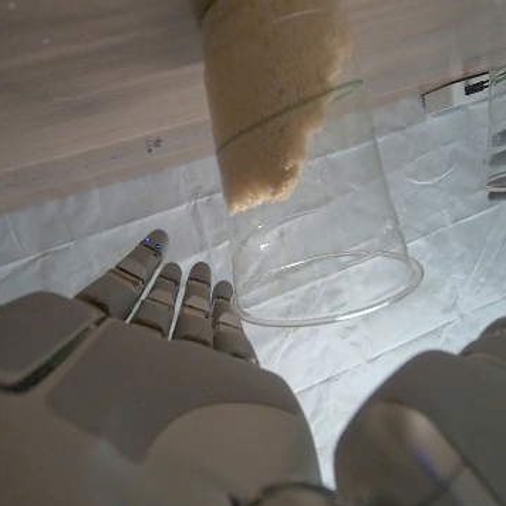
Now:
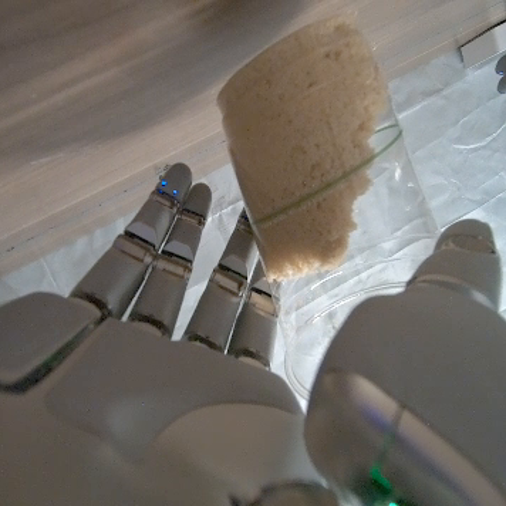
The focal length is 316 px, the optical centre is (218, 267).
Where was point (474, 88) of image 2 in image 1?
[430, 132]
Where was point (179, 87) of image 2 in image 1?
[196, 61]
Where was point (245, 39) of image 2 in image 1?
hidden
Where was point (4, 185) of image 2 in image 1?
[21, 115]
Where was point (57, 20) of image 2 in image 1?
out of view
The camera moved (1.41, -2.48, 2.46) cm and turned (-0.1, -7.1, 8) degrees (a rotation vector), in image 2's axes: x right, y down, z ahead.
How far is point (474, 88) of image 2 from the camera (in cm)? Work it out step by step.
Match in image 1: (430, 132)
Lens distortion: small, but non-square pixels can throw off triangulation
Estimated depth: about 67.5 cm
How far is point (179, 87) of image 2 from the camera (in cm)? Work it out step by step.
Match in image 1: (196, 61)
Lens distortion: small, but non-square pixels can throw off triangulation
Estimated depth: about 15.3 cm
